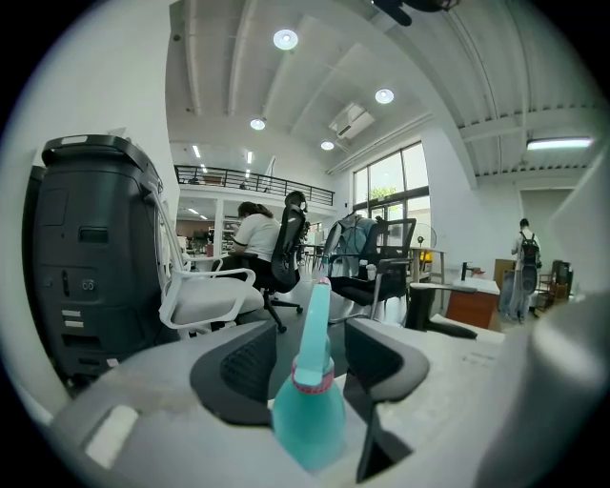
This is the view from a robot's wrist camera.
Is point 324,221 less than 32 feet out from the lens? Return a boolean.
True
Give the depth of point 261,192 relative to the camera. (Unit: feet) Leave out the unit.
15.8
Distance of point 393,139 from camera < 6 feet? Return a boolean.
False
